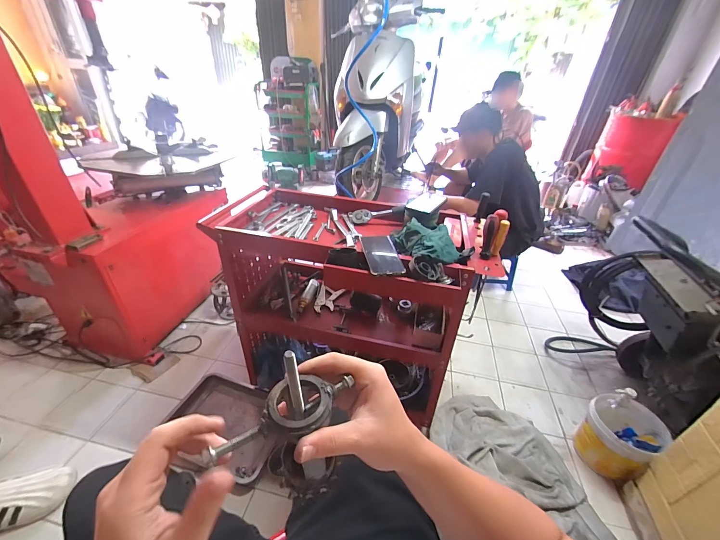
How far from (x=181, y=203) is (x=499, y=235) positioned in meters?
1.36

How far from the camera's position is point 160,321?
1371 mm

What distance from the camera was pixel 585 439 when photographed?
38.85 inches

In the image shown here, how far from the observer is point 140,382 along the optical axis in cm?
115.6

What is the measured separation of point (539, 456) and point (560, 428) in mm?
175

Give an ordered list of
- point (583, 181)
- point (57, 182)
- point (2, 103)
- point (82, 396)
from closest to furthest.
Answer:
point (2, 103), point (57, 182), point (82, 396), point (583, 181)

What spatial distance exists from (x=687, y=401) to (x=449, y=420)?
2.250ft

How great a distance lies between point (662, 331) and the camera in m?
0.88

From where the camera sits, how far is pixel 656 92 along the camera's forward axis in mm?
1666

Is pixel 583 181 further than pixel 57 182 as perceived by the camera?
Yes

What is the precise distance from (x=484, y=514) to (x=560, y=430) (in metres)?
1.04

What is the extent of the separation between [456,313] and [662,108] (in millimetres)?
1889

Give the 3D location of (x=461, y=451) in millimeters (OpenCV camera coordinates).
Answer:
(302, 537, 907)

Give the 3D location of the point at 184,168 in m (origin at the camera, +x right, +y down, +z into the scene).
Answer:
(-0.730, -0.422, 1.273)

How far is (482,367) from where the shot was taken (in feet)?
4.20

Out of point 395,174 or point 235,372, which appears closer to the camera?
point 235,372

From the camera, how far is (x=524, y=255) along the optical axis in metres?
1.92

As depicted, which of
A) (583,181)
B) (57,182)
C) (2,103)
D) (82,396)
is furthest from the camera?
(583,181)

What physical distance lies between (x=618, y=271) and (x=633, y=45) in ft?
5.46

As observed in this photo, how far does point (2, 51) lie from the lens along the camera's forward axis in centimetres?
76.2

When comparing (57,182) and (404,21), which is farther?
(404,21)

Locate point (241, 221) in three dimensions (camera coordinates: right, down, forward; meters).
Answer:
(-0.351, -0.143, 0.905)

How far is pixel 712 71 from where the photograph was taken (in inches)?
47.00
